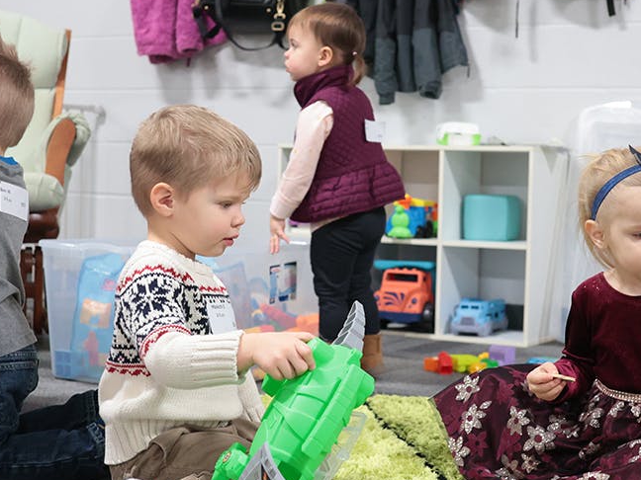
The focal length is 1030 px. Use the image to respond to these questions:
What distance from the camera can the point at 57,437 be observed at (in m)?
2.02

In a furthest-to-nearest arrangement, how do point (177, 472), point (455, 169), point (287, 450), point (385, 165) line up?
point (455, 169) > point (385, 165) > point (177, 472) > point (287, 450)

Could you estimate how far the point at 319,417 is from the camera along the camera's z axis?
143 centimetres

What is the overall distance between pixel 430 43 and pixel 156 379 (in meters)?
2.66

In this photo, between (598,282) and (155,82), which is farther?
(155,82)

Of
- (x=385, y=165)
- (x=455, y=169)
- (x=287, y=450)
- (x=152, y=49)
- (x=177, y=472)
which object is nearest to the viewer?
(x=287, y=450)

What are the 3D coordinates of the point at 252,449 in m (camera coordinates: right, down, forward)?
(-0.10, 0.30, 1.50)

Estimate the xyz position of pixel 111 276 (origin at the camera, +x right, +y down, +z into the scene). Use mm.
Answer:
(-575, 99, 2886)

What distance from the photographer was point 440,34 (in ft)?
13.1

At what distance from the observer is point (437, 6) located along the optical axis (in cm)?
400

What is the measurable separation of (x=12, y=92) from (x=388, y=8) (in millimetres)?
2269

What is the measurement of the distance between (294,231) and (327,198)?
1.20 m

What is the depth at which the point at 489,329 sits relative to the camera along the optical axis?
386 cm

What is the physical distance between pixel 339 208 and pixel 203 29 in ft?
6.29

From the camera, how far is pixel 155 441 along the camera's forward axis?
1763mm

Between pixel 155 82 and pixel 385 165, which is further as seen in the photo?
pixel 155 82

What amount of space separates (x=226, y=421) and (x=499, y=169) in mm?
2498

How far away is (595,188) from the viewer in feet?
5.98

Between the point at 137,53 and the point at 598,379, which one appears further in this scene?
the point at 137,53

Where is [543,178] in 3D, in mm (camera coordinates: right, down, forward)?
(827, -229, 3769)

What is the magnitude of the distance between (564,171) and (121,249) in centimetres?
182

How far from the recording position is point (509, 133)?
407 cm

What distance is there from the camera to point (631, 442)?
1775 millimetres
